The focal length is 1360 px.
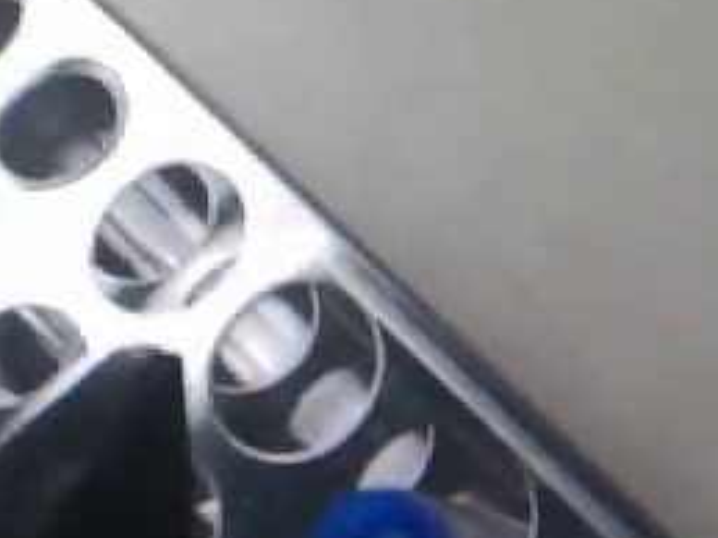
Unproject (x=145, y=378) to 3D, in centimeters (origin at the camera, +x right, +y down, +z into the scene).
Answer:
(-1.6, 0.8, 11.0)

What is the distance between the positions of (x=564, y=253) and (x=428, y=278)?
0.027 metres

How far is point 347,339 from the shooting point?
0.557 ft

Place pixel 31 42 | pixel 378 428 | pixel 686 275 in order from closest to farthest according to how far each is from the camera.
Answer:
pixel 378 428 < pixel 31 42 < pixel 686 275

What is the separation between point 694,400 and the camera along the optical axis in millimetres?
243

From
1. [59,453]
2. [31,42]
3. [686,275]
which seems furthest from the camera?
[686,275]

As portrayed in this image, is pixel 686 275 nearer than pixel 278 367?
No

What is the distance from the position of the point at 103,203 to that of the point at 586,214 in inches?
4.24

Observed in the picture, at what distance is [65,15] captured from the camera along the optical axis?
20.0cm

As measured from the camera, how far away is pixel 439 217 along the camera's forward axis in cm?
27.0

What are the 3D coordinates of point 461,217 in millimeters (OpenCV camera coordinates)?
(20, -10, 269)

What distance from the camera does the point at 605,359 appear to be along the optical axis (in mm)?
250

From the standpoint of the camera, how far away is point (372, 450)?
165 mm

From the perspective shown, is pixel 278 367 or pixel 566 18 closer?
pixel 278 367

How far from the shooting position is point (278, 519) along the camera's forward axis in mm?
165

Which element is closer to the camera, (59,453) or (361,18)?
(59,453)

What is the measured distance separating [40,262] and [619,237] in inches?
4.58

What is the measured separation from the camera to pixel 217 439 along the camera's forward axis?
0.169m

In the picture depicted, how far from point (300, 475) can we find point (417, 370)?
0.018 meters

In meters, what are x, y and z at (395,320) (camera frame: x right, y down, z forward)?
(0.004, 0.006, 0.169)

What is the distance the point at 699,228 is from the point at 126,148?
0.116 metres

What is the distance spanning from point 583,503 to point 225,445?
0.043m

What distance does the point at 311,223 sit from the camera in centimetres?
17.6
